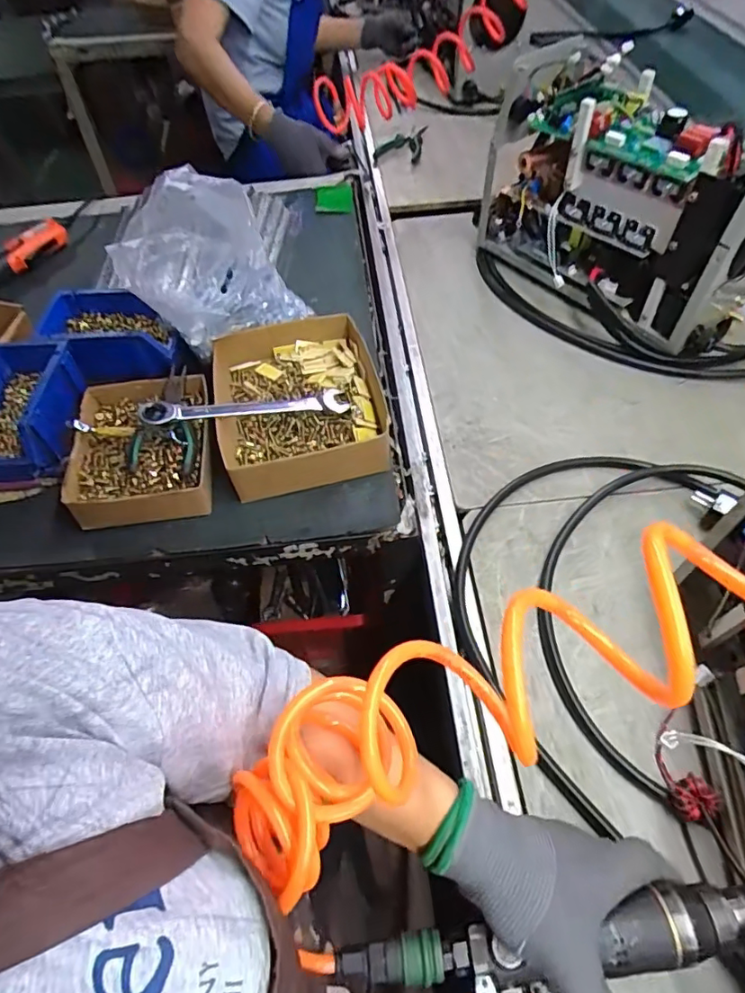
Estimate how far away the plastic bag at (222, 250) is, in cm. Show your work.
Endpoints: (165, 171), (250, 327)
Actual size: about 20.2 cm
Size in the image = sqrt((250 - 165)^2 + (327 - 171)^2) = 178 px
Focal length: about 540 px
Distance from the camera = focal length * actual size / size in the image = 540 * 20.2 / 178 = 61.3 cm
